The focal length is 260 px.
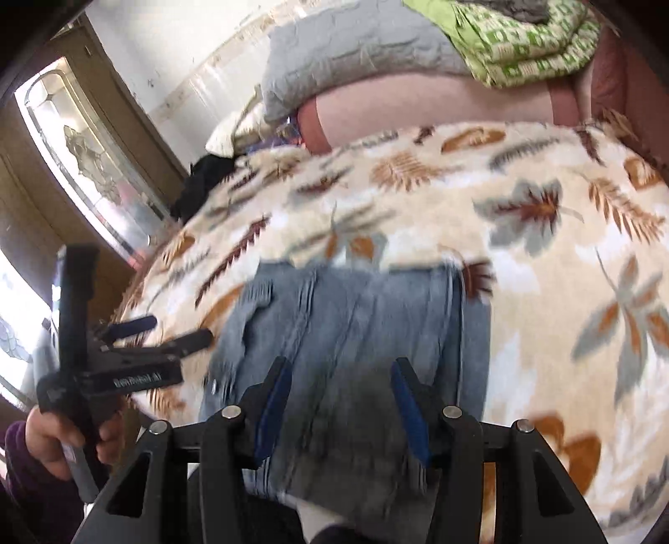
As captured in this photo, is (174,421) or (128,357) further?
(174,421)

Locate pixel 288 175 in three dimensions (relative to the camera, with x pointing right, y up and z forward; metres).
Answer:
(-0.134, 0.313, 0.615)

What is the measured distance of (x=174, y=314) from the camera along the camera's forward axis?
0.40 m

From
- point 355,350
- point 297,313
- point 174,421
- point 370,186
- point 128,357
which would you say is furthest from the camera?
point 370,186

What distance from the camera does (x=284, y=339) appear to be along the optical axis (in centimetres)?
20.0

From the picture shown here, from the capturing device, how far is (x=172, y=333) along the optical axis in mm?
360

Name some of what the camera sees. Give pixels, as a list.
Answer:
- dark purple sleeve [16,468]

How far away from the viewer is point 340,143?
24.72 inches

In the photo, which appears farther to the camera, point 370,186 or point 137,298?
point 137,298

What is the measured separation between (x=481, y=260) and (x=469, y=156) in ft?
0.84

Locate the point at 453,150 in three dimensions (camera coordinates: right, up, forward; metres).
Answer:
(0.214, 0.271, 0.391)

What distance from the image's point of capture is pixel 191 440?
0.205 ft

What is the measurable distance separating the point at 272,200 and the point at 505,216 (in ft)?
1.51

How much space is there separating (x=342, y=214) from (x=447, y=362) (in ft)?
0.95

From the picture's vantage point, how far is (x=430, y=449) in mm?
61

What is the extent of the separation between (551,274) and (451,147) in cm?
34.1

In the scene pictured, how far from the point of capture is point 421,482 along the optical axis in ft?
0.40

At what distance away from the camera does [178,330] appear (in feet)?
1.17
